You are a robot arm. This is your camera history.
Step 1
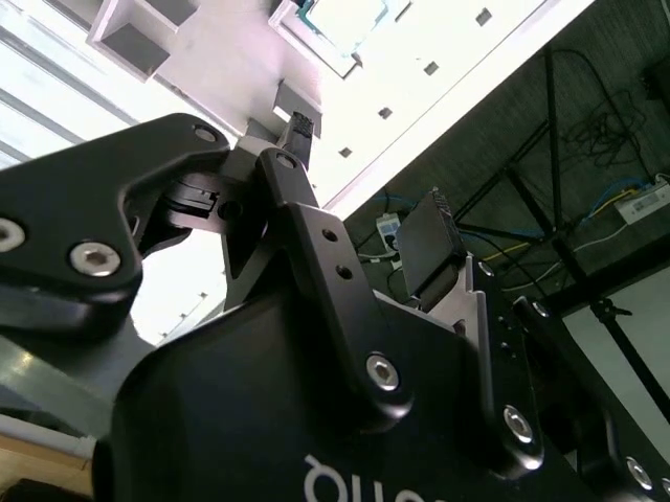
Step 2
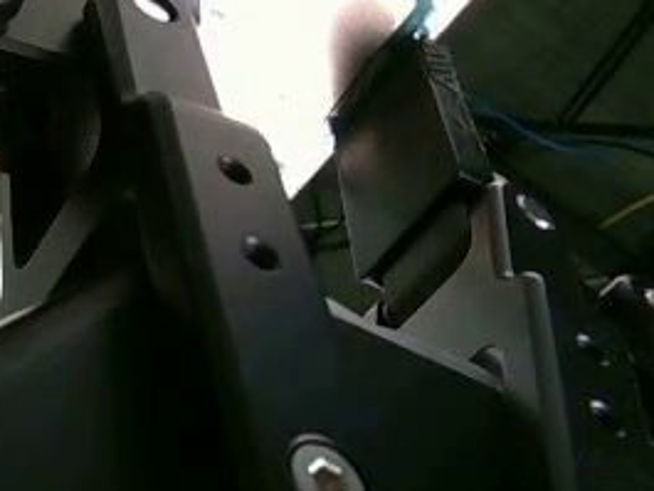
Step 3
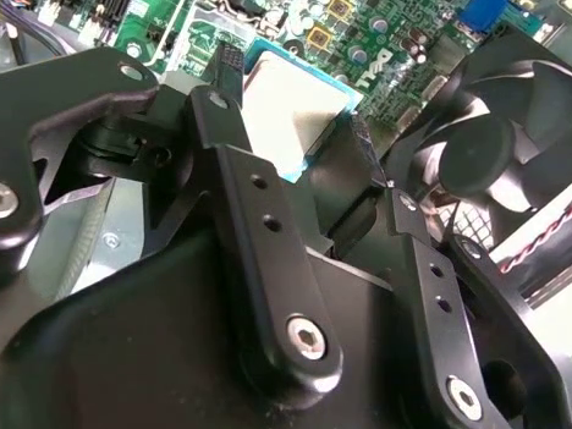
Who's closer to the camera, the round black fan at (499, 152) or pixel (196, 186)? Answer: Pixel (196, 186) is the nearer one.
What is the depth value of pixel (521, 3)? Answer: About 250 millimetres.
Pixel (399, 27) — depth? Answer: 263 millimetres or so.
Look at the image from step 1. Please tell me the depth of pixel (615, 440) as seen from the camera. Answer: The depth is 93 millimetres.
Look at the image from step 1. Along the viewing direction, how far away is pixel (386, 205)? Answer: That's 1345 millimetres.
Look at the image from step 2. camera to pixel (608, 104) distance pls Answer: I'd say 1461 millimetres.
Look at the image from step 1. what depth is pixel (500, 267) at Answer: I'd estimate 1504 millimetres.
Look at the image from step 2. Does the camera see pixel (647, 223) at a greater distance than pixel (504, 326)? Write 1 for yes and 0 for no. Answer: 1
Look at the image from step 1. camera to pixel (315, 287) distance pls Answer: The camera is 79 millimetres from pixel (315, 287).
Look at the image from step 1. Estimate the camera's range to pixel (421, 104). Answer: Approximately 279 millimetres.
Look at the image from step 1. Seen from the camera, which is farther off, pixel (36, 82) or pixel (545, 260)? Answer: I'd go with pixel (545, 260).
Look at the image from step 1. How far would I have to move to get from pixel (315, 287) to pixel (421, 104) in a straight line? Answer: Around 235 millimetres, point to point.
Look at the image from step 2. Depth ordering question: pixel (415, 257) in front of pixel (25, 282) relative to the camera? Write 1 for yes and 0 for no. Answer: 0
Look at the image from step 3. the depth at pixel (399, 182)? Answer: It's about 246 millimetres away.
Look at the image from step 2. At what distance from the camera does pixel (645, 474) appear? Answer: 93 millimetres from the camera.
